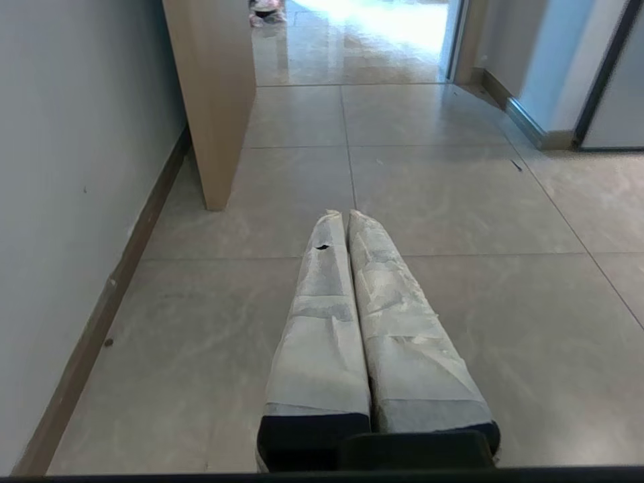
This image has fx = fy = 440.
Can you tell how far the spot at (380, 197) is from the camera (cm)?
137.3 cm

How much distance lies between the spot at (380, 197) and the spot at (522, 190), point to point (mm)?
454 mm

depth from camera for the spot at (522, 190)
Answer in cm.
140.6 cm

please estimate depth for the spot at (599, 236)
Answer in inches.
48.4 in

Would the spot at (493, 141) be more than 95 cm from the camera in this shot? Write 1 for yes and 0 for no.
1

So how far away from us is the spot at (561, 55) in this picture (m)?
1.472 m

